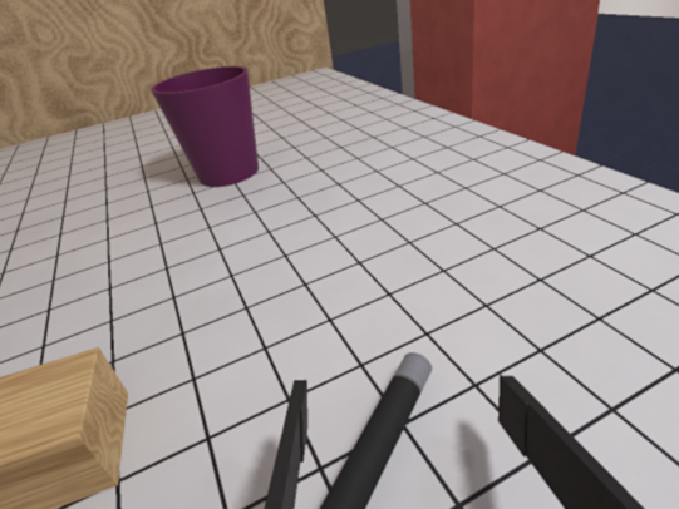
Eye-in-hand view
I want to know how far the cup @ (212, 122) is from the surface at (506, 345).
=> 0.269 m
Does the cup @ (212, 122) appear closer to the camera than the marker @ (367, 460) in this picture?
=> no
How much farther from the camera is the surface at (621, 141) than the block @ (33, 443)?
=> 1.906 m
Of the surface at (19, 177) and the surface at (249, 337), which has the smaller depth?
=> the surface at (249, 337)
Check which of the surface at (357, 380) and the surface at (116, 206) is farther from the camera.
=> the surface at (116, 206)
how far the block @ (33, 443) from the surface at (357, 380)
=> 0.119 m
